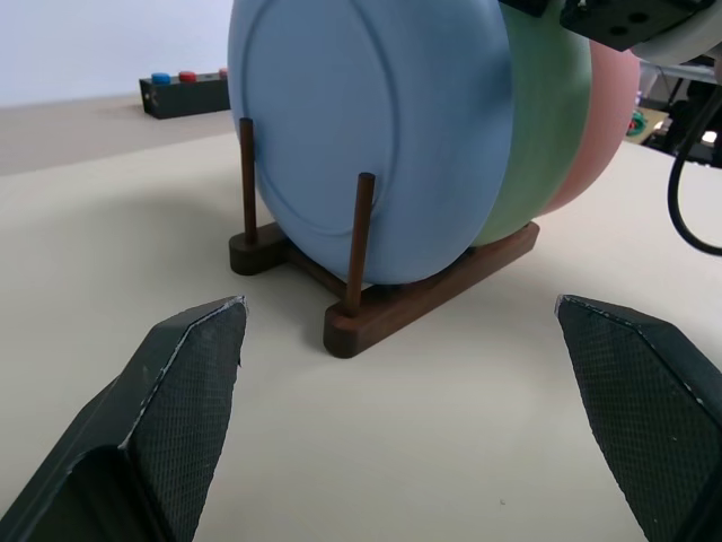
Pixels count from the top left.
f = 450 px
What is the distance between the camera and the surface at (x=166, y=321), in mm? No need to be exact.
79
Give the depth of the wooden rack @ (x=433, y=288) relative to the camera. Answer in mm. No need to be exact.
278
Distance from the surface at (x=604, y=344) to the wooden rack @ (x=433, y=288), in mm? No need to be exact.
195
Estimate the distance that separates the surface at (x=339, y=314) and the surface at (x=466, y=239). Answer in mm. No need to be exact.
79
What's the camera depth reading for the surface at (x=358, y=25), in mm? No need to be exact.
179
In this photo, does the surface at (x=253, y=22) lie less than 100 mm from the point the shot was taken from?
no
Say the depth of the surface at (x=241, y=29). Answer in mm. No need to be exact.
235
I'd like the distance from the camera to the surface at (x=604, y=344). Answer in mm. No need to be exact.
83
